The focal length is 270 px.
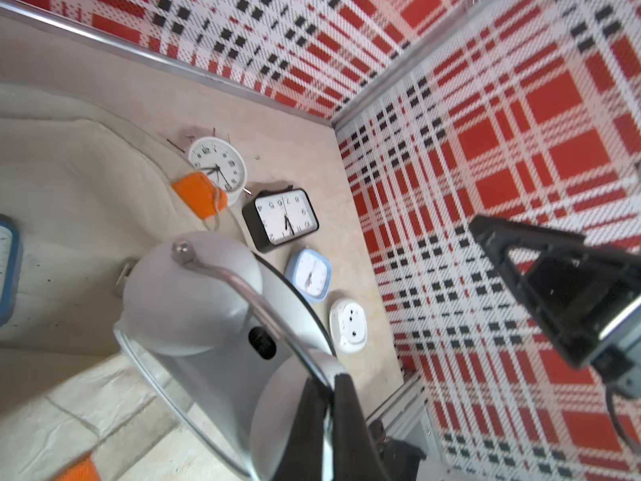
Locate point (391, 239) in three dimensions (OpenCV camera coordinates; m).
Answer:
(0.206, -0.004, 0.774)

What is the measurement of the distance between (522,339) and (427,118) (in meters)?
0.52

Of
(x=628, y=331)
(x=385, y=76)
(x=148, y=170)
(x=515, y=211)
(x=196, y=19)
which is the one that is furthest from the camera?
(x=385, y=76)

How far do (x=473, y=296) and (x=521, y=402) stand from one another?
0.737ft

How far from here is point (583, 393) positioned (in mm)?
501

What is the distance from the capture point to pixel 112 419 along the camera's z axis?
0.701 ft

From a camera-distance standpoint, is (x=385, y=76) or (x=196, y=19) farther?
(x=385, y=76)

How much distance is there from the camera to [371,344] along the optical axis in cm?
65.8

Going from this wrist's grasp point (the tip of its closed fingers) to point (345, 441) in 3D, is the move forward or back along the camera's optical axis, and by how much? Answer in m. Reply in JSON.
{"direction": "back", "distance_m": 0.030}

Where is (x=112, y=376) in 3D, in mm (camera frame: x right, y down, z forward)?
(-168, 102, 223)

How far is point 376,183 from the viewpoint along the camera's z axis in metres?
0.80

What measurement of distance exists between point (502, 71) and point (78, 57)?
0.76 m

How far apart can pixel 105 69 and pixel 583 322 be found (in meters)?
0.63

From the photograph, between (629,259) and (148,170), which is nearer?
(629,259)

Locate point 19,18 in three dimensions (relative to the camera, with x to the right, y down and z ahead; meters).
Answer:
(-0.423, -0.292, 0.387)

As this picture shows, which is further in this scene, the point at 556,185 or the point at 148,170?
the point at 556,185

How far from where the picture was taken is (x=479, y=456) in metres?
0.65

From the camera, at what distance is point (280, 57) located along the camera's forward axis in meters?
0.62

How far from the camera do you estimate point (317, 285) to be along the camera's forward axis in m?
0.55

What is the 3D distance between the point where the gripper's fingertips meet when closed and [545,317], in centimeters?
14.3

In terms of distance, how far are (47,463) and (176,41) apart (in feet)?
2.01

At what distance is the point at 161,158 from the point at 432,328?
701 millimetres

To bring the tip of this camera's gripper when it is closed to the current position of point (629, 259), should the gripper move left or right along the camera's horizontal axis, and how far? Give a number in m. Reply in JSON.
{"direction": "right", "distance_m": 0.154}

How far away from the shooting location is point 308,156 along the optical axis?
70.6 centimetres

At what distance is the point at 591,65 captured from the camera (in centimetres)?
46.2

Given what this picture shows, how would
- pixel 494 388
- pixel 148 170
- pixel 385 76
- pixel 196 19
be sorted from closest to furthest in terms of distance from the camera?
pixel 148 170, pixel 196 19, pixel 494 388, pixel 385 76

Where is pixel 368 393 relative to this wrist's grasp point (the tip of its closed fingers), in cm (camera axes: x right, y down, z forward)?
(10.7, 27.2, 51.1)
